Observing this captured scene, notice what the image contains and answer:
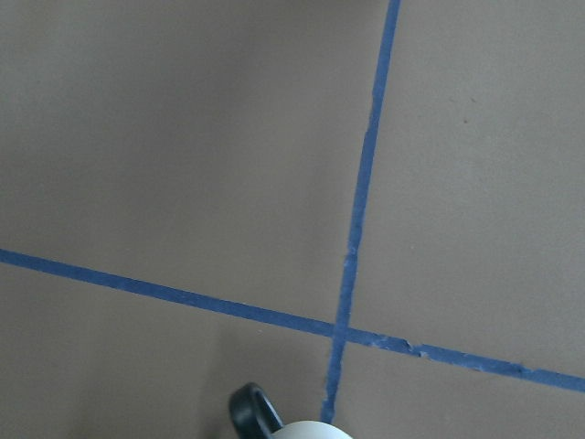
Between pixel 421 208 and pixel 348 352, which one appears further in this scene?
pixel 421 208

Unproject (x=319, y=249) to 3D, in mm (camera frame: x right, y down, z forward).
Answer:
(22, 23, 346)

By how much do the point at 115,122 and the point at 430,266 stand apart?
29.8 cm

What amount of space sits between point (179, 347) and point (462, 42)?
14.13 inches

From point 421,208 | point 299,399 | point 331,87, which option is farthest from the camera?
point 331,87

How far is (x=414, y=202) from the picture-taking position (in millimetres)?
351

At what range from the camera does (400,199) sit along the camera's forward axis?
352mm

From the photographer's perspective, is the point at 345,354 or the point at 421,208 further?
the point at 421,208

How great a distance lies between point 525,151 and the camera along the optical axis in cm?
35.8

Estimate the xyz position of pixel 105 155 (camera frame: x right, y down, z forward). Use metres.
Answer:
(-0.163, -0.057, 0.370)

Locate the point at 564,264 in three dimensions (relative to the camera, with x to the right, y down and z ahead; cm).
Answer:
(21.6, 3.4, 33.6)

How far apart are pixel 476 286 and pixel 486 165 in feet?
0.337

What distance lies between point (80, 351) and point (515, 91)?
1.386 feet

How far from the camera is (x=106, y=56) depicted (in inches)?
15.42

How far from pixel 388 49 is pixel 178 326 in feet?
0.984

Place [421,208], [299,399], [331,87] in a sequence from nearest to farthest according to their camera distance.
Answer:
1. [299,399]
2. [421,208]
3. [331,87]

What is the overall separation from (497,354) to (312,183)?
0.196m

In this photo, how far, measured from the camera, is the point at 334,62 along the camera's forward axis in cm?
38.2

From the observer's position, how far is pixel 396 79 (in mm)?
377

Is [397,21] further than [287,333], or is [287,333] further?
[397,21]

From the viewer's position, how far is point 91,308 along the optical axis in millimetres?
341

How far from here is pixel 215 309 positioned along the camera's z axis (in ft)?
1.103

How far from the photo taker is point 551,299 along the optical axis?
33.0 cm
